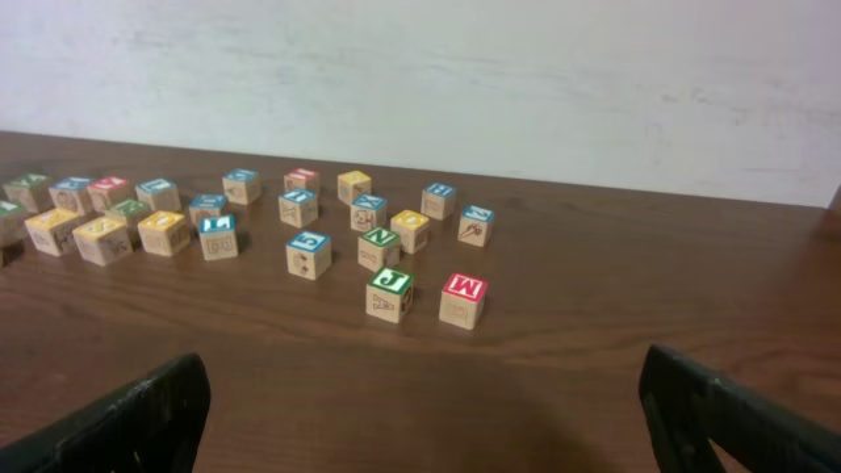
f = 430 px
axial distance tip to the yellow block at (54, 217) = 28.5 centimetres
the yellow block at (54, 217) lateral offset from jaws = 33.5 centimetres left
